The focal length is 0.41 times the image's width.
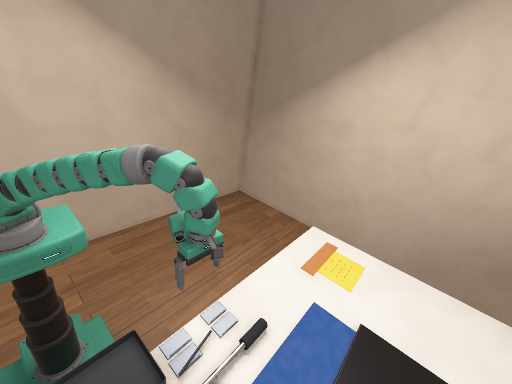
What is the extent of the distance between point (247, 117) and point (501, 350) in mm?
3165

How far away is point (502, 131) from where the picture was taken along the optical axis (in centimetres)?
171.9

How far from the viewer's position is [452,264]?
2.126 m

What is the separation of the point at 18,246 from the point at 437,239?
2.922 m

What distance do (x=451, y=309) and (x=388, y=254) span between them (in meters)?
1.436

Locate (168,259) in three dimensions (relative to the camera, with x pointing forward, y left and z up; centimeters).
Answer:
(216.1, 84.7, -65.4)

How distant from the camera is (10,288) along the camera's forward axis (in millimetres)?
1678

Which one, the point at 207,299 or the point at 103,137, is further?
the point at 103,137

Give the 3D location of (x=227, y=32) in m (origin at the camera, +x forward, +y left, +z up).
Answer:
(2.533, 0.324, 1.810)

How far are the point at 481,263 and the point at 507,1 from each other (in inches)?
79.88

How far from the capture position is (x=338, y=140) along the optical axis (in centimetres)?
253.2

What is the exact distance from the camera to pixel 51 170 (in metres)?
0.550

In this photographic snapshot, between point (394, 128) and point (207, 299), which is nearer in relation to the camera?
point (207, 299)

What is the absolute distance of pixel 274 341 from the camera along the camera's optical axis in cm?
86.4

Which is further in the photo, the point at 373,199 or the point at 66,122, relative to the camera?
the point at 373,199

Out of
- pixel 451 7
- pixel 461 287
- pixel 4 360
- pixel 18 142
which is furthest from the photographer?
pixel 461 287

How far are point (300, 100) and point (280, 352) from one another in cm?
258.1

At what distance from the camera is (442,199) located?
2.056m

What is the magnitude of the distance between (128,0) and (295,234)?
2777mm

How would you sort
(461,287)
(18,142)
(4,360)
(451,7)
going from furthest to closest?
(461,287), (451,7), (18,142), (4,360)

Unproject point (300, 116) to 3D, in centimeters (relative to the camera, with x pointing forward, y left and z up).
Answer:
(275.9, -55.0, 93.3)

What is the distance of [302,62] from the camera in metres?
2.582

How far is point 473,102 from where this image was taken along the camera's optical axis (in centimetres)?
178.1
